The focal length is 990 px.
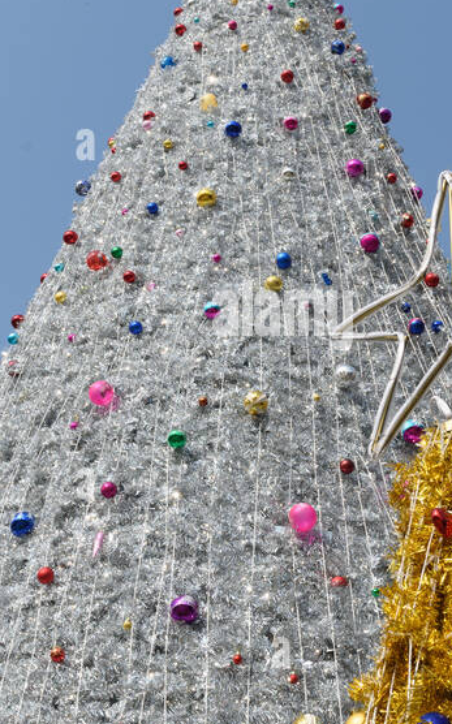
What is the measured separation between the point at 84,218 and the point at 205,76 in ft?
4.88

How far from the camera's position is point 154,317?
18.5 ft

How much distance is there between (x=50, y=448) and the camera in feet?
17.3

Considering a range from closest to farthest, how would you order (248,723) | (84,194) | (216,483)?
(248,723) → (216,483) → (84,194)

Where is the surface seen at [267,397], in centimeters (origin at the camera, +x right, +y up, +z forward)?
(22, -19, 521)

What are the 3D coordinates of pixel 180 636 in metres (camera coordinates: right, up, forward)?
(-0.20, -1.20, 4.34)

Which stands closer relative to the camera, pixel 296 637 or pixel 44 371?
pixel 296 637

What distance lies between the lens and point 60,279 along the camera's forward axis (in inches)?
249

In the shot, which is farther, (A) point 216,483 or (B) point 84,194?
(B) point 84,194

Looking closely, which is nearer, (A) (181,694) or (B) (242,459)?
(A) (181,694)

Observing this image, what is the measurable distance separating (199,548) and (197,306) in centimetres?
157

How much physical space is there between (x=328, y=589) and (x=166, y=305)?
1.97 m

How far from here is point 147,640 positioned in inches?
170

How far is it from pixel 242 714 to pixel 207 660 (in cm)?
28

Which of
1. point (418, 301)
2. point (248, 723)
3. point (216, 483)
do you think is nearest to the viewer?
point (248, 723)

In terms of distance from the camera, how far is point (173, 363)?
538 centimetres

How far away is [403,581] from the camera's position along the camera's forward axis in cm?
310

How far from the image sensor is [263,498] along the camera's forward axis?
15.8 ft

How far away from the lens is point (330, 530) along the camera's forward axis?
4.77m

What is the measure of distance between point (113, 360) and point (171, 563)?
1385 mm

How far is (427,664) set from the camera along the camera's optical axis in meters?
2.87

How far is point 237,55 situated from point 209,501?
3.97 metres

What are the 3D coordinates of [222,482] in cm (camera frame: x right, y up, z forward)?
(-2, -59, 487)
